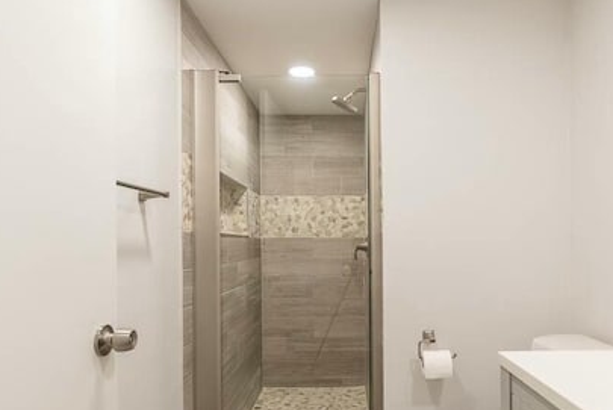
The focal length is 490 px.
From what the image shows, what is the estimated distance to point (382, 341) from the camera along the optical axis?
6.54ft

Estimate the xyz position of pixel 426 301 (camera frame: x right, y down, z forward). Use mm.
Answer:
(498, 404, 1981)

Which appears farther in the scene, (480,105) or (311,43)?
(311,43)

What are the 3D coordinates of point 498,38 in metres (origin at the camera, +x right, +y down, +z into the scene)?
(0.81, -0.69, 2.06)

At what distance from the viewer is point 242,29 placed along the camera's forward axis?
2496mm

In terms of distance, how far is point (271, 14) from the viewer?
91.5 inches

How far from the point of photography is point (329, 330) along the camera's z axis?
290 cm

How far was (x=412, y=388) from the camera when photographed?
6.39ft

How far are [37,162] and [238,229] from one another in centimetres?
181

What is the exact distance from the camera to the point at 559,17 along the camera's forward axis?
206 centimetres

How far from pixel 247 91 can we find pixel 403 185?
3.39 ft

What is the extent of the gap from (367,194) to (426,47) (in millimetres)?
668

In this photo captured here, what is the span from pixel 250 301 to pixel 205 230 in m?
0.77

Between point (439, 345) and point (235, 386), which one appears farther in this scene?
point (235, 386)

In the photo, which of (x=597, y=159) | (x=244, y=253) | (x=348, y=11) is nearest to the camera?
(x=597, y=159)

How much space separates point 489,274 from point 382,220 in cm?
50

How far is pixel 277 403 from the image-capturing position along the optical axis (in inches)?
113

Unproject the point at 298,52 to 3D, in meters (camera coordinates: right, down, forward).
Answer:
(-0.03, -0.83, 2.78)

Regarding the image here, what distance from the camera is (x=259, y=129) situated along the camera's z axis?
2968 mm

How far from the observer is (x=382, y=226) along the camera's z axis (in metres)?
2.03

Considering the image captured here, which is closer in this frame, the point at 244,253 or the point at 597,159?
the point at 597,159

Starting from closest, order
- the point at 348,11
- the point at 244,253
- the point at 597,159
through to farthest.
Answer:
the point at 597,159 → the point at 348,11 → the point at 244,253

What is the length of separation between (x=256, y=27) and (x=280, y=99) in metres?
0.45
